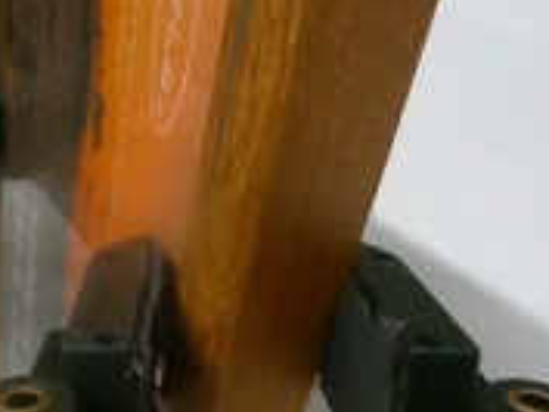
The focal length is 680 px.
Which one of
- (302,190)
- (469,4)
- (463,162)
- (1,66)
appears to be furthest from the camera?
(469,4)

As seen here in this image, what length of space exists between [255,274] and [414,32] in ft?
0.101

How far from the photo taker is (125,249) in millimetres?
92

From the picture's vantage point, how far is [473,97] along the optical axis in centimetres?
30.9

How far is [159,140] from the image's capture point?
9.0cm

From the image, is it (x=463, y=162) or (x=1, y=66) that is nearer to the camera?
(x=1, y=66)

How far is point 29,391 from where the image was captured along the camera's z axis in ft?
0.212

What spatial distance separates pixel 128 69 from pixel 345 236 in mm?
39

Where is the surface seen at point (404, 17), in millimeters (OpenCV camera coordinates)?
(13, -19, 74)

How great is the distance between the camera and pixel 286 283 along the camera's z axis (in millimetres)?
81

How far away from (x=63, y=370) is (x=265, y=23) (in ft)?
0.135

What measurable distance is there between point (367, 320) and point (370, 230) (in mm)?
173

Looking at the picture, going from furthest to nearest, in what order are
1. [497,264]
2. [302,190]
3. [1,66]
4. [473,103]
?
1. [473,103]
2. [497,264]
3. [1,66]
4. [302,190]

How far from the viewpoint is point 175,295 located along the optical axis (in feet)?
0.280

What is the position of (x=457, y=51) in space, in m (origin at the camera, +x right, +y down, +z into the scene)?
(0.084, -0.072, 0.342)

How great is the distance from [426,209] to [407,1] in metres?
0.190

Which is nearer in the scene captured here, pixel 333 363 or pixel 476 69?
pixel 333 363

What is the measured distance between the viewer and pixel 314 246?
8.1 cm

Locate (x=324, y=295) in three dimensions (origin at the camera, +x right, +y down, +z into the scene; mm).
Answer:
(6, 11, 86)

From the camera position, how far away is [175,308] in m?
0.085

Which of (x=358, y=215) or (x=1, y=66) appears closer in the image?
(x=358, y=215)

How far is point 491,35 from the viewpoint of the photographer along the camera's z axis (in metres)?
0.349
